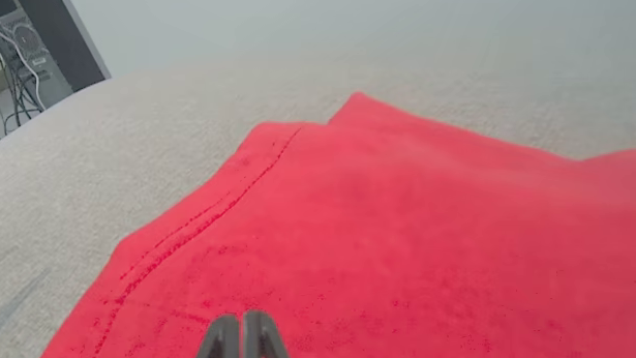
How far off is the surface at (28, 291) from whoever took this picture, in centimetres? About 23.7 centimetres from the camera.
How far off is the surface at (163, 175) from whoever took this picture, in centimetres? About 29.6 centimetres from the camera.
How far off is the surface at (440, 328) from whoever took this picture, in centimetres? About 11.7 centimetres from the camera.
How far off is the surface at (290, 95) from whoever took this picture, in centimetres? About 35.1 centimetres from the camera.
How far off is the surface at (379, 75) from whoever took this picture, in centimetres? About 33.4 centimetres from the camera.
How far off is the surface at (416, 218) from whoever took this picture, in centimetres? About 13.9 centimetres from the camera.
